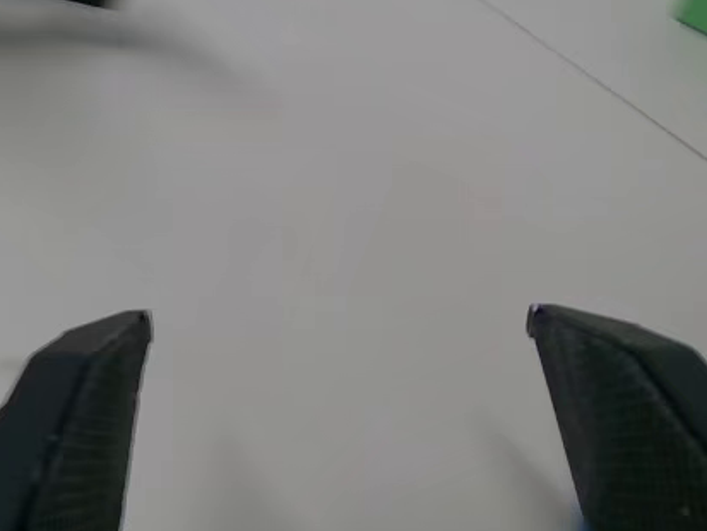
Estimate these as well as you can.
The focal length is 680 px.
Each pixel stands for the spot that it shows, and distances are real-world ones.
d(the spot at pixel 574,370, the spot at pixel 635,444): 0.017 meters.
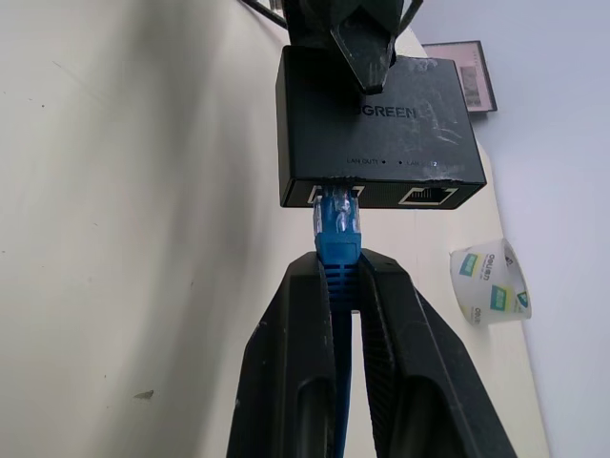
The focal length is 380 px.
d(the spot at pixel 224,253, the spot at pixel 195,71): 0.103 meters.
